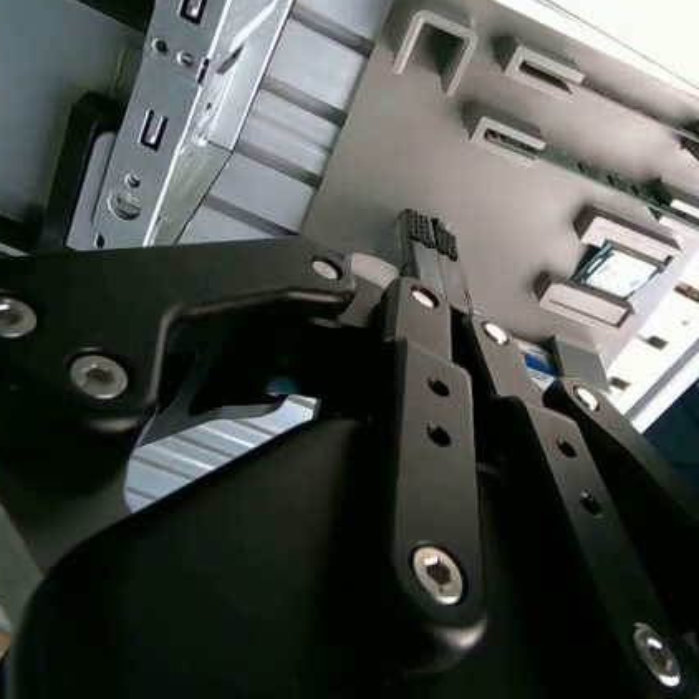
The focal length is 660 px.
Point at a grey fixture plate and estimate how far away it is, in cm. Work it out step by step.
Location: (404, 153)
Endpoints: (355, 98), (691, 255)
Span in pixels = sqrt((691 - 355)^2 + (255 - 98)^2) = 371 px
True span: about 21.3 cm
Distance = focal length * true span / span in pixels = 660 * 21.3 / 371 = 37.9 cm
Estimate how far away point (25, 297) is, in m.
0.08
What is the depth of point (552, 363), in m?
0.40
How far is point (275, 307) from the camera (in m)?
0.10
